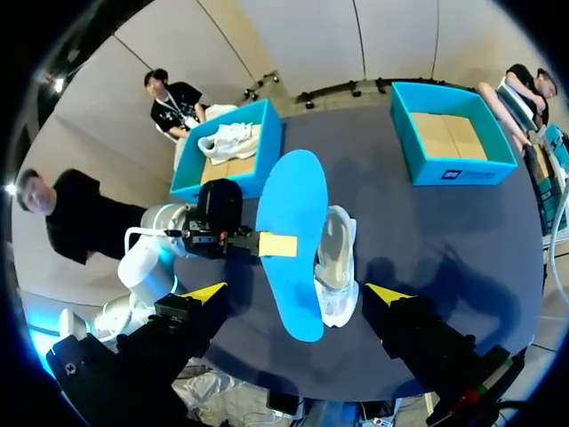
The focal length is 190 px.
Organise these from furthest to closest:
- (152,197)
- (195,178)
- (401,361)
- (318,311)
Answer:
(152,197) > (195,178) > (401,361) > (318,311)

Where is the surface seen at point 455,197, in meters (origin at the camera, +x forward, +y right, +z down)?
(0.399, 0.464, -0.061)

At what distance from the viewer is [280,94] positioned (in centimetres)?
183.9

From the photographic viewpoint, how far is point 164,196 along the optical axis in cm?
152.5

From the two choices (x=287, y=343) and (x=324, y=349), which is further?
(x=287, y=343)

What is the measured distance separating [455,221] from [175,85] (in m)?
1.985

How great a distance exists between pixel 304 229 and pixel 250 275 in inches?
15.65

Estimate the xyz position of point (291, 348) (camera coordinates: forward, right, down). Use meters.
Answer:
(0.440, -0.016, 0.367)

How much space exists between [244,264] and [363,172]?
45.3 cm

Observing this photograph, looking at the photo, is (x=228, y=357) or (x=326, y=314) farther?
(x=228, y=357)

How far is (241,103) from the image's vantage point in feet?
6.641

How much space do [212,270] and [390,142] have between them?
0.724 m

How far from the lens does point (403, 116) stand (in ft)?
1.334

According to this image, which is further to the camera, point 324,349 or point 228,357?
point 228,357

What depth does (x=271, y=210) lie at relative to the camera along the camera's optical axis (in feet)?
0.729

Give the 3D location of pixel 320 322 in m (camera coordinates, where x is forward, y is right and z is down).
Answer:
(0.210, 0.030, 0.131)

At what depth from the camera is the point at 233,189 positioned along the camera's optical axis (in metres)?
0.257

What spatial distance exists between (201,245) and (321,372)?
18.73 inches

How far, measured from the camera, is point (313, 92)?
168.4 centimetres

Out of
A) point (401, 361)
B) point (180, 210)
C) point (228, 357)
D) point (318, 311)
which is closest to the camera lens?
point (318, 311)

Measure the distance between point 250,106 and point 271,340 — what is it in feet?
2.444

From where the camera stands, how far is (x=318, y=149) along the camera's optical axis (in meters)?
0.574

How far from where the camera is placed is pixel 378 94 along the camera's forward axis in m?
1.458
